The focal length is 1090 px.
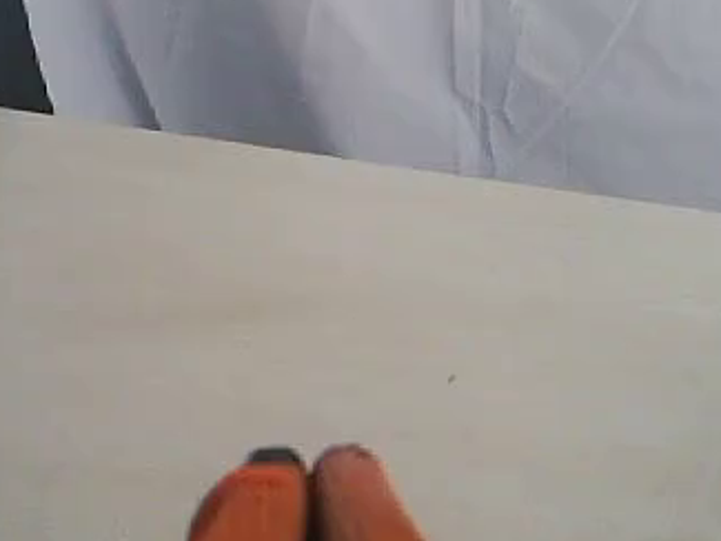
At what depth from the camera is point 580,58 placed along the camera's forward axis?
802mm

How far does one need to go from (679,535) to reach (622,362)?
0.12 metres

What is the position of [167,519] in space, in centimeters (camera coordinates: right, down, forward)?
(-6.8, 8.8, 38.7)

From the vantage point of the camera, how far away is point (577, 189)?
851mm

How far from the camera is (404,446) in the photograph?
1.464ft

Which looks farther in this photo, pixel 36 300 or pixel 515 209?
pixel 515 209

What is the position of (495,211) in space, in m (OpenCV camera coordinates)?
(0.081, -0.035, 0.659)

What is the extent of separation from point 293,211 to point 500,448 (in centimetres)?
21.6

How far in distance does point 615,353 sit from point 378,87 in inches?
13.64

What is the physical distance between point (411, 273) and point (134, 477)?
8.52 inches

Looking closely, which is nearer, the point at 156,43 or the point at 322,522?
the point at 322,522

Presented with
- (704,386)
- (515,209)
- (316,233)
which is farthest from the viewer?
(515,209)

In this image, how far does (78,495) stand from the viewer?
39.1 centimetres

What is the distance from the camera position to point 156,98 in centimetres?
86.8

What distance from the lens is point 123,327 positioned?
1.599ft

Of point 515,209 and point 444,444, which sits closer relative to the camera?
point 444,444

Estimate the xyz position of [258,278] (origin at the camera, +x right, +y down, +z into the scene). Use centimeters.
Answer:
(-5.1, 0.4, 54.6)

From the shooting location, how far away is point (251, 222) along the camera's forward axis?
598 millimetres

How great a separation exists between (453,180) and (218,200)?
0.525ft

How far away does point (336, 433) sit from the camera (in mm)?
446

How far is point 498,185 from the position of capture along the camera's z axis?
697 mm

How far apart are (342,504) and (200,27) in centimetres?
75.4

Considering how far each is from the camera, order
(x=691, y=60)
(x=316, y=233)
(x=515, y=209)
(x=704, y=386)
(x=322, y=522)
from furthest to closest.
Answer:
(x=691, y=60) → (x=515, y=209) → (x=316, y=233) → (x=704, y=386) → (x=322, y=522)
